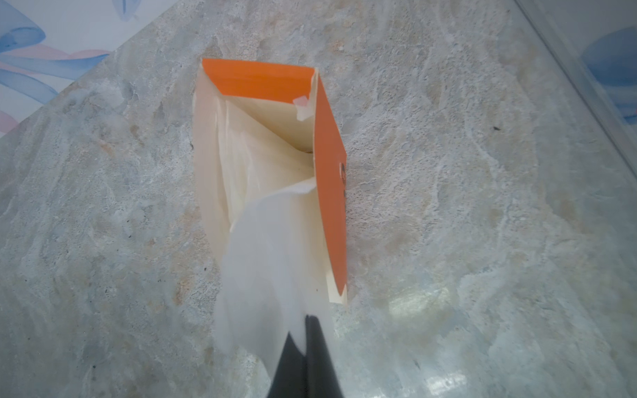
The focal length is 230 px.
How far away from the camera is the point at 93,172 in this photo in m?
0.261

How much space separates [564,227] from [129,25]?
46.4 centimetres

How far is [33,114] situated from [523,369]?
1.918ft

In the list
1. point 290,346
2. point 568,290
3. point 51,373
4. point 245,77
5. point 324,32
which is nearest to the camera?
point 290,346

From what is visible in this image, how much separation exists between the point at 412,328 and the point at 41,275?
419mm

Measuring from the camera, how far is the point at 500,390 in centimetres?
18.7

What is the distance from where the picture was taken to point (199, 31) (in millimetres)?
251

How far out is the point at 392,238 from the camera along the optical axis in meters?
0.205

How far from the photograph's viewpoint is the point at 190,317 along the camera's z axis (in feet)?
0.752

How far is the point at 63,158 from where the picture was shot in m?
0.270

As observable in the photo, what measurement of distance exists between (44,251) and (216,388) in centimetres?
26.6

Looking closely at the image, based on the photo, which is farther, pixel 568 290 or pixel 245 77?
pixel 568 290

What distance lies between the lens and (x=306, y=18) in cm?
23.2

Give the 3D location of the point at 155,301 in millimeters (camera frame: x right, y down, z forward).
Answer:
(-171, 101, 237)

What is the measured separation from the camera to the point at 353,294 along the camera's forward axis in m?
0.207

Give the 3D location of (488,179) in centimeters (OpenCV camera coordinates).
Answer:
(13.7, -1.5, 19.7)

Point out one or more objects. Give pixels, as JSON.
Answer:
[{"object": "filter", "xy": [267, 262]}, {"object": "box", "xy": [329, 211]}]
